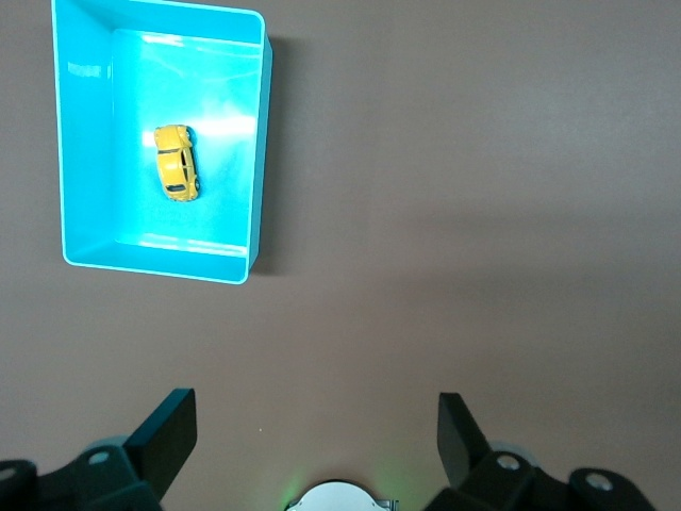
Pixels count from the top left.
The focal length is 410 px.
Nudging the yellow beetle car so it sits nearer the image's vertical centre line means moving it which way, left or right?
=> right
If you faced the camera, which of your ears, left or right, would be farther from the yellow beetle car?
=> left
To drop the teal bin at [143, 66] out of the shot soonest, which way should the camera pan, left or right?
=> right
